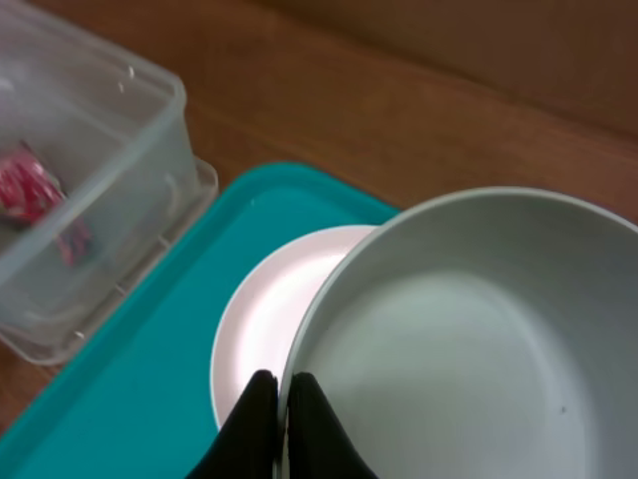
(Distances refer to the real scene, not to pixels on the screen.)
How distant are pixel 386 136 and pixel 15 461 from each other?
1.162 feet

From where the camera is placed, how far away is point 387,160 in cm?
36.7

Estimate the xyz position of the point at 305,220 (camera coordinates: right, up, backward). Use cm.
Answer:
(-1.1, 1.5, -33.2)

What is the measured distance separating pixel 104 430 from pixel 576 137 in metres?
0.424

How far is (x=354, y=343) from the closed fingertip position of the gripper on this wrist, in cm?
5.3

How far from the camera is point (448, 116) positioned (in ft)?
1.292

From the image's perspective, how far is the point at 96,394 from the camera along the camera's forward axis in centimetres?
26.3

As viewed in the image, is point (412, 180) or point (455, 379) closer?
point (455, 379)

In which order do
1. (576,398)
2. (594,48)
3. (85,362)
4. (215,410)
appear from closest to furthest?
(576,398), (215,410), (85,362), (594,48)

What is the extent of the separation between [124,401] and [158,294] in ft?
0.235

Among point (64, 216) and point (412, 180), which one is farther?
point (412, 180)

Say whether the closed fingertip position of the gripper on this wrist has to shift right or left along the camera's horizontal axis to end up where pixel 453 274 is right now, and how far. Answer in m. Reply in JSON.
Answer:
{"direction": "right", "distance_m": 0.055}

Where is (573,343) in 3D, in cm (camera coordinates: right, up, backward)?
(8.1, -3.3, -14.4)

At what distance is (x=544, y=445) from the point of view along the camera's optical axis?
143 mm

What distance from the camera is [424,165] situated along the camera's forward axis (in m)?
0.365

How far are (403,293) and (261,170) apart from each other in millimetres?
212

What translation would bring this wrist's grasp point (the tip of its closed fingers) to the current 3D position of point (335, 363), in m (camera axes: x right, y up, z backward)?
(0.014, -0.006, -0.047)

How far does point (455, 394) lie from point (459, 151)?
27.0 centimetres

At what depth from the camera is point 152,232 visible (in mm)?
309

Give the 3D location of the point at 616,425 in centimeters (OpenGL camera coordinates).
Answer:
(8.8, -5.5, -13.5)

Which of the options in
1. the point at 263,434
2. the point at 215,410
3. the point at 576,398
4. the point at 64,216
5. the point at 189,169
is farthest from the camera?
the point at 189,169

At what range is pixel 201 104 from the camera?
402 millimetres

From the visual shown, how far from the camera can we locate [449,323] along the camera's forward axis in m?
0.153

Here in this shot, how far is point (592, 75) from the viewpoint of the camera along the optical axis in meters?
0.358

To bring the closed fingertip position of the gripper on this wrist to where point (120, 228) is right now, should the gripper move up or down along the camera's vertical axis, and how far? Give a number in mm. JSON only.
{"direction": "up", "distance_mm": 42}

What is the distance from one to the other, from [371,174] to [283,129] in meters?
0.091

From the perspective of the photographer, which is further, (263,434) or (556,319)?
(556,319)
